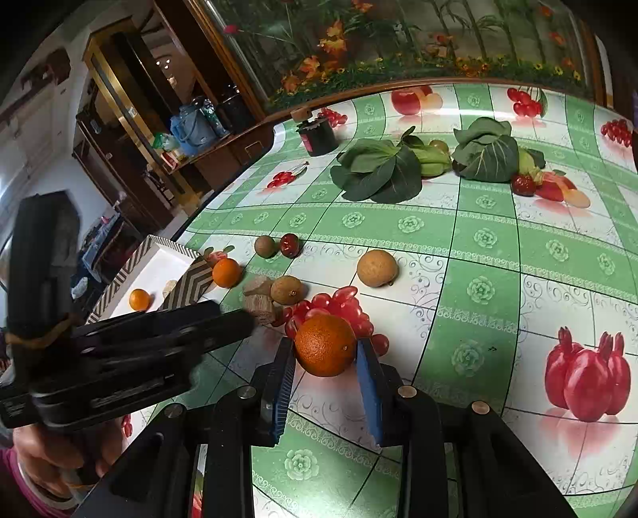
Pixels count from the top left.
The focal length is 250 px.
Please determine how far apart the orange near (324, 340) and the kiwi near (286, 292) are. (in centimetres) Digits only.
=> 8.3
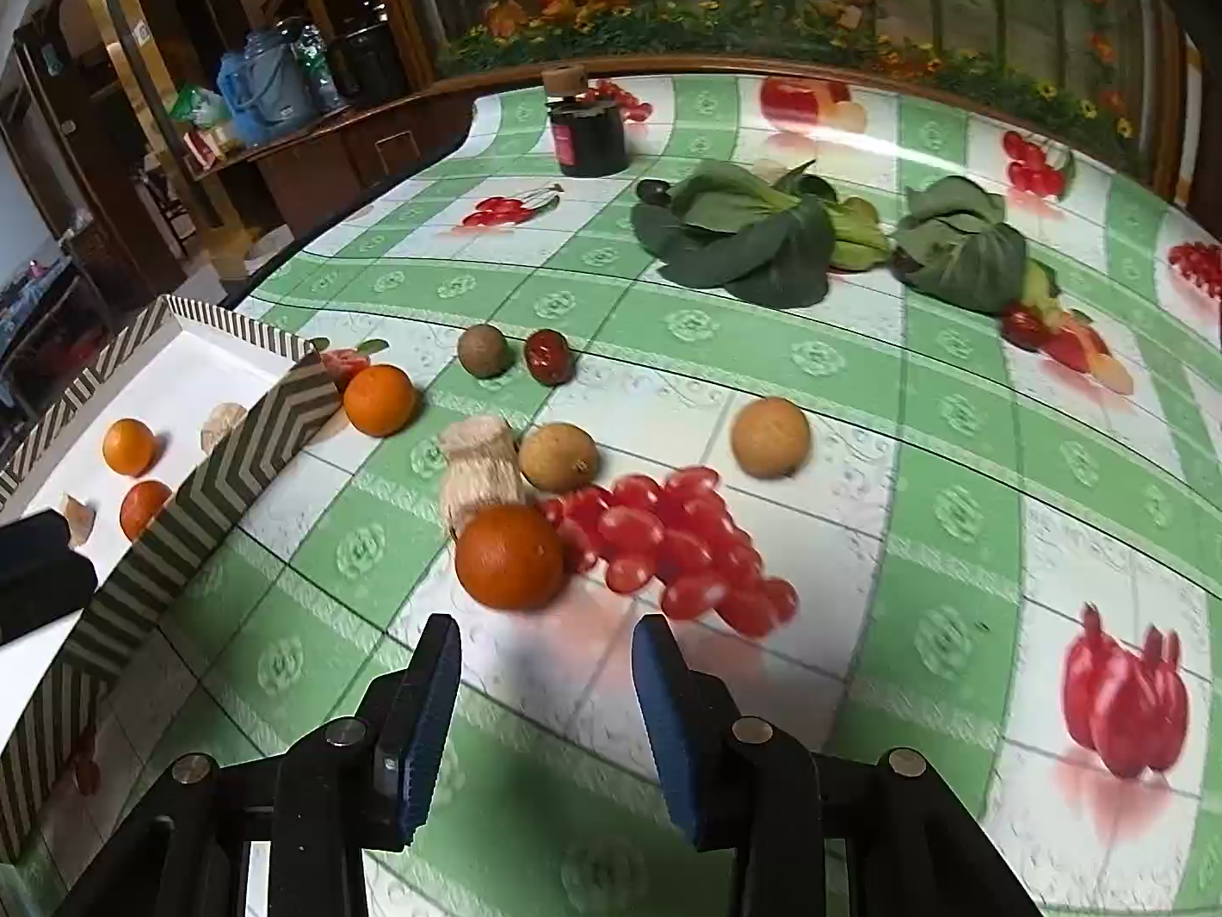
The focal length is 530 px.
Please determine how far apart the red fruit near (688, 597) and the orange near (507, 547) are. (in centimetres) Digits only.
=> 5.6
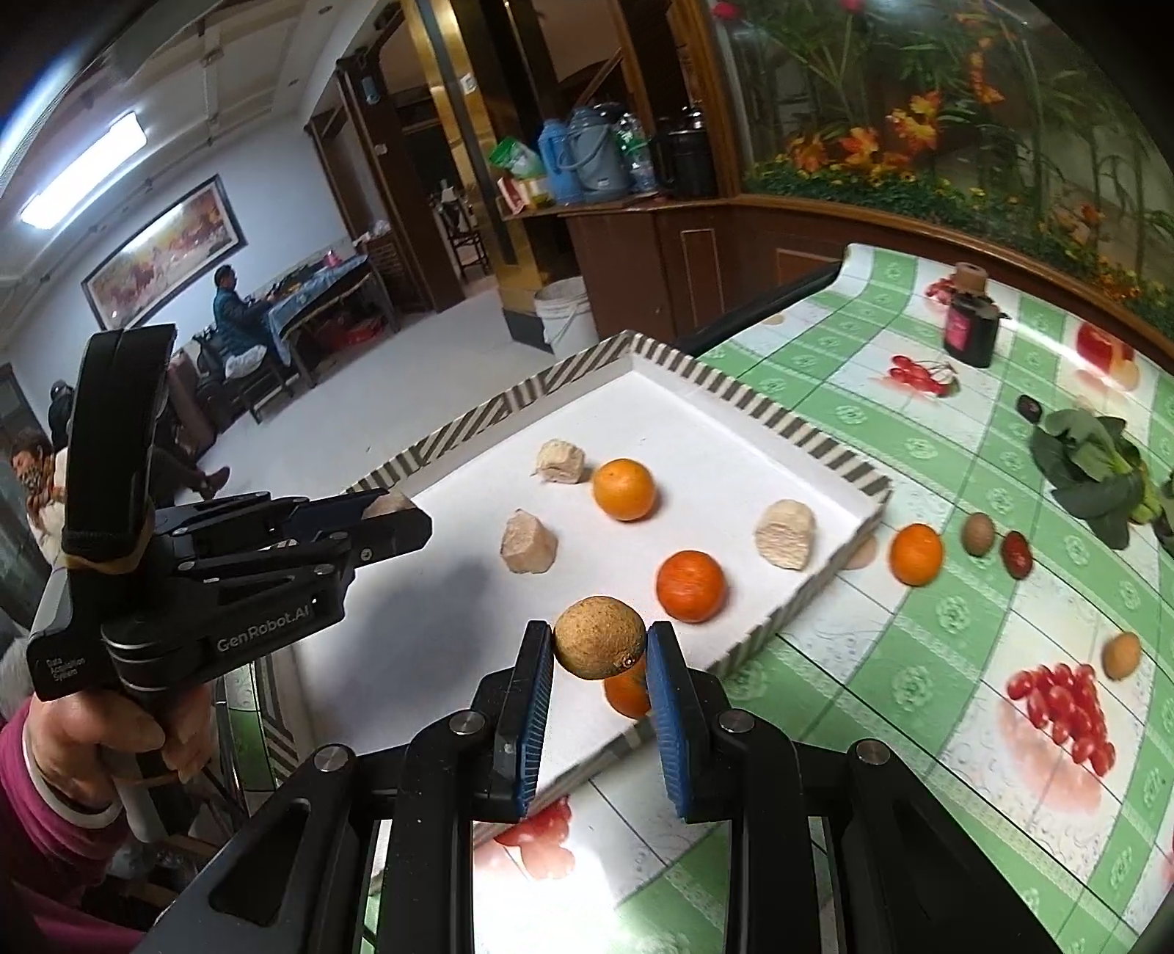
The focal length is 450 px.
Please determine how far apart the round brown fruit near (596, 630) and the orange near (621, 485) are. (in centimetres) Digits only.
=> 13.2
